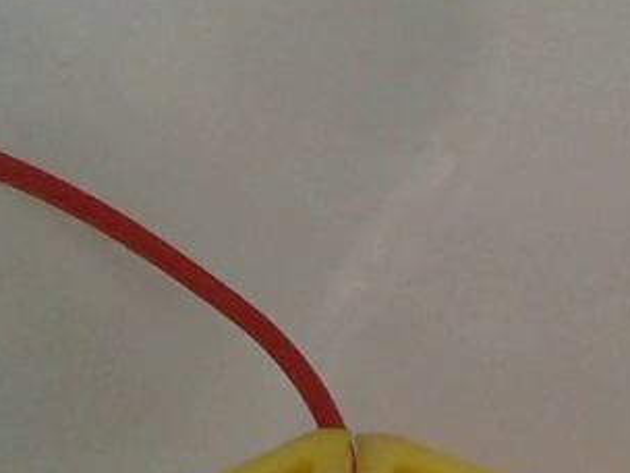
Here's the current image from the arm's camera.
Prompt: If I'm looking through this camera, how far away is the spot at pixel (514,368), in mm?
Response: 130

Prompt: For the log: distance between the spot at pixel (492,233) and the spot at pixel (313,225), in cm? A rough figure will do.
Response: 3

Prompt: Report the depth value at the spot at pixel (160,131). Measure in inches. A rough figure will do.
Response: 4

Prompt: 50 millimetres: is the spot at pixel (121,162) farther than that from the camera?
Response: Yes.

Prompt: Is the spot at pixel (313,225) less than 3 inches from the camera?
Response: No.

